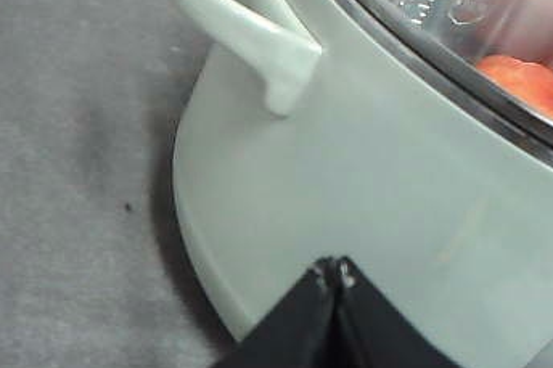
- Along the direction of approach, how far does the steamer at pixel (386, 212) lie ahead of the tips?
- 6 cm
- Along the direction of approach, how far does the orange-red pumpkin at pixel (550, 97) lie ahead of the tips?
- 16 cm
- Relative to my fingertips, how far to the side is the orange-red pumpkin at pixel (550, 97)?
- 9 cm right
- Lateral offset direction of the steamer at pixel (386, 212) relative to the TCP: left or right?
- right
